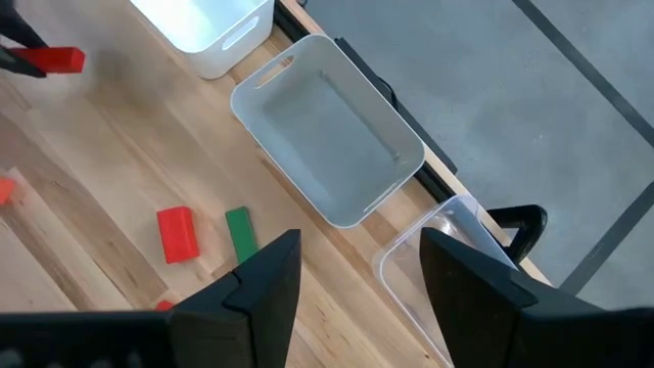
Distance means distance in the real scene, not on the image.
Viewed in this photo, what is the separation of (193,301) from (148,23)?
0.50m

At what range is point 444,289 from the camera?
0.287 feet

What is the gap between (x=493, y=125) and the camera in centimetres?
144.4

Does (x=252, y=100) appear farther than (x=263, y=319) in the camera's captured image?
Yes

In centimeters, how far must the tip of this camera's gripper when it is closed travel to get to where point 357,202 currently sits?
31.9

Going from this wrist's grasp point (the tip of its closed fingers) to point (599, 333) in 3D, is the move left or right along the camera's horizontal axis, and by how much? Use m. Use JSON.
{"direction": "right", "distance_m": 0.024}

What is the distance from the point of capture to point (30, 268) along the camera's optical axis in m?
0.37

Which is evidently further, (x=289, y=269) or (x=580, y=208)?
(x=580, y=208)

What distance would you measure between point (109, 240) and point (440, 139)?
126.7cm

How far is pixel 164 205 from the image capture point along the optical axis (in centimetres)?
40.3

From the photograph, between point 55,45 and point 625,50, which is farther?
point 625,50

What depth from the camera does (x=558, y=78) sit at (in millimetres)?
1533

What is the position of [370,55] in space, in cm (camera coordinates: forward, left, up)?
(143.0, -15.7, 55.8)

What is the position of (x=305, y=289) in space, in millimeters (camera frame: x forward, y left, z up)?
(415, 37, -132)

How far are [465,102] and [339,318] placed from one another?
1288 millimetres

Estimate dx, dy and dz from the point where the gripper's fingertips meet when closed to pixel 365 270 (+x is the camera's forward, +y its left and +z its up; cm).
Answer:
(31.6, -3.0, -9.2)

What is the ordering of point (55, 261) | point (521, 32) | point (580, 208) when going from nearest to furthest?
point (55, 261), point (580, 208), point (521, 32)

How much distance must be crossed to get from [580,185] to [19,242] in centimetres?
181.0

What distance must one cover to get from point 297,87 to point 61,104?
294mm

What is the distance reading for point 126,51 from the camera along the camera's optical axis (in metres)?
0.43

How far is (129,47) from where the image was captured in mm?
430

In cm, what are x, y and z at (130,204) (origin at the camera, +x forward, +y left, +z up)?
(39.8, 24.7, -2.5)

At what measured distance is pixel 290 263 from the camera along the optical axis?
0.09m

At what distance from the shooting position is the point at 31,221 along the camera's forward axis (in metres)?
0.38

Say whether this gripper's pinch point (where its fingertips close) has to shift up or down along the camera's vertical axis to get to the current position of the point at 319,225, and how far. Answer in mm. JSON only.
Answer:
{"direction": "down", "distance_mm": 33}

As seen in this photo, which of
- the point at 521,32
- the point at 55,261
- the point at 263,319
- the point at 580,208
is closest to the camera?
the point at 263,319

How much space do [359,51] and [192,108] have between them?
45.25 inches
